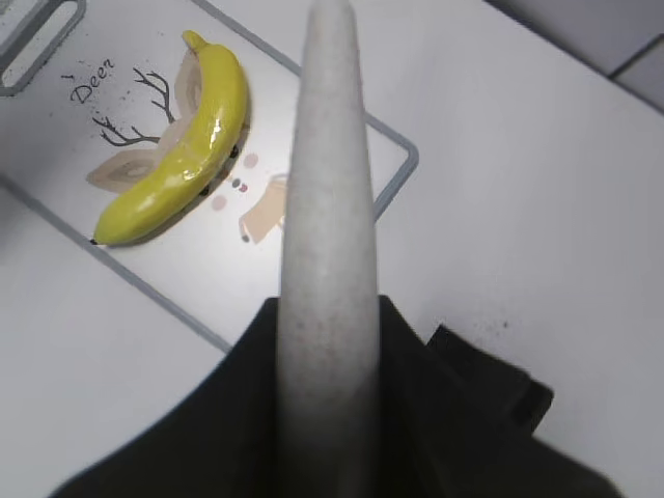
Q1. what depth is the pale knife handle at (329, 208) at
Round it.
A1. Estimated at 4 in.

